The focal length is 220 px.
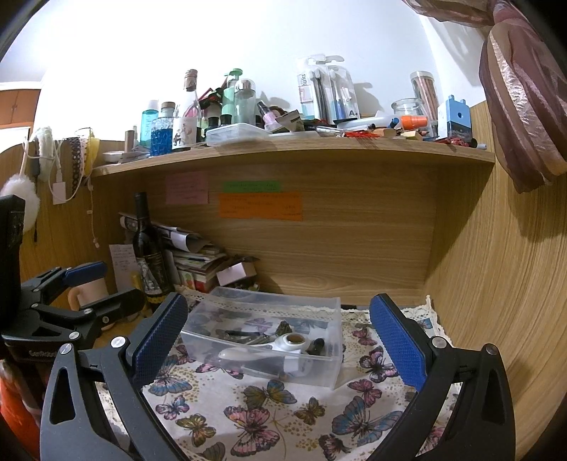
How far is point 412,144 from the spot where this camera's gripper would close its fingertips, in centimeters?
23.3

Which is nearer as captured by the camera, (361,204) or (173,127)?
(173,127)

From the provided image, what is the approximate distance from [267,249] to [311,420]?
0.392m

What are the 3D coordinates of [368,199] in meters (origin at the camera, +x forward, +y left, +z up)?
(0.442, -0.197, 0.078)

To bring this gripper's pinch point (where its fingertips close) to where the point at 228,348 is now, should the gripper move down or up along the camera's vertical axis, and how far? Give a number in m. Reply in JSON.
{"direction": "down", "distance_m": 0.130}

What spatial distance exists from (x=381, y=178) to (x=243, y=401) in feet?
1.592

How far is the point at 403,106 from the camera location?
0.946 feet

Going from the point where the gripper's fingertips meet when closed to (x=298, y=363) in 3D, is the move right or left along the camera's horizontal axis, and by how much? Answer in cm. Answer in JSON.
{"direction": "right", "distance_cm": 2.7}

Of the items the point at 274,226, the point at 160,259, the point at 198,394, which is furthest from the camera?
the point at 274,226

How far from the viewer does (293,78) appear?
0.425 metres

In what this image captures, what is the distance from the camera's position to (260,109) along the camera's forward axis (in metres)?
0.370

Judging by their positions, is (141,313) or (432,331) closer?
(432,331)

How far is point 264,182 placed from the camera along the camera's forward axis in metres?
0.490

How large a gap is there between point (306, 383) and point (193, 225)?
18.65 inches

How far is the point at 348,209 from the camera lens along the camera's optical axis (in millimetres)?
459

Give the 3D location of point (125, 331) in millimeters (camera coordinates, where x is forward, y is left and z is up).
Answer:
(377, 351, -221)

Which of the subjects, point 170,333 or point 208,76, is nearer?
point 170,333

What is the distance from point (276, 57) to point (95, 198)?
566 millimetres

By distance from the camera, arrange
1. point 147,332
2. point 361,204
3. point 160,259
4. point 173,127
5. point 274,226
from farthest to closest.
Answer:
point 274,226 → point 361,204 → point 160,259 → point 173,127 → point 147,332

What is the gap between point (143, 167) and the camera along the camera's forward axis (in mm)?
324

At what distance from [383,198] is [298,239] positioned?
0.215 meters

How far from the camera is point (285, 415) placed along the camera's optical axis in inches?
8.73

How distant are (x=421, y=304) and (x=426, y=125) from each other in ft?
1.343

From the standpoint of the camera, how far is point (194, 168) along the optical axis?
0.503 metres

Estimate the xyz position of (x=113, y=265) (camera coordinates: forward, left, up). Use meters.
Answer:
(0.445, 0.426, -0.077)

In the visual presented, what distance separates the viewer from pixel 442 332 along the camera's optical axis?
290 millimetres

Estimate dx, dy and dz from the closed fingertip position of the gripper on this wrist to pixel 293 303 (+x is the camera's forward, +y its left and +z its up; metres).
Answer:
(0.301, -0.032, -0.103)
